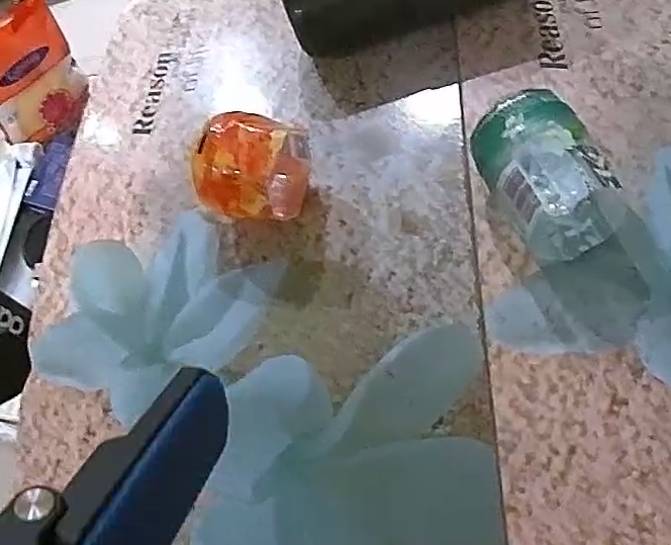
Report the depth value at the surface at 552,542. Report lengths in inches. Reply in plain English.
About 10.6 inches from the camera.

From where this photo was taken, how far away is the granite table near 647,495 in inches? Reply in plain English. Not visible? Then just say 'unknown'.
It's 10.3 inches away.

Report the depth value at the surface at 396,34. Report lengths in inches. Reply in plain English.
Depth: 16.3 inches.

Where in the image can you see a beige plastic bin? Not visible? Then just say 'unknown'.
unknown

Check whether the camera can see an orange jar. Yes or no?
Yes.

